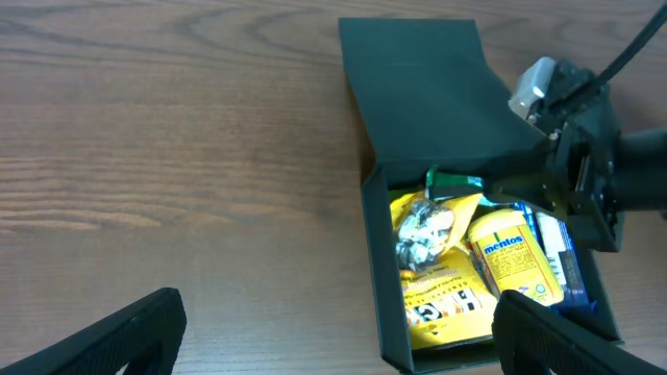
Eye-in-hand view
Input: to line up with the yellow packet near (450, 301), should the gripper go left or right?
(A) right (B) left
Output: A
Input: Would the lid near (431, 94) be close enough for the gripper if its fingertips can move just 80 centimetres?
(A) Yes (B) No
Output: A
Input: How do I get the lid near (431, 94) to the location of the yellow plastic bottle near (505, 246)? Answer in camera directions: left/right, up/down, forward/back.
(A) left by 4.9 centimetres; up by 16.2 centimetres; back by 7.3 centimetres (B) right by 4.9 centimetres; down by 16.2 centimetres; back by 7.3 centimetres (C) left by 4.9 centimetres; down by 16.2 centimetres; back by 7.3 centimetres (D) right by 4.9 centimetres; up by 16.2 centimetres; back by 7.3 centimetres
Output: B
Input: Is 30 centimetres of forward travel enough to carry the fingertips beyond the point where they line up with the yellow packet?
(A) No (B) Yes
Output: B
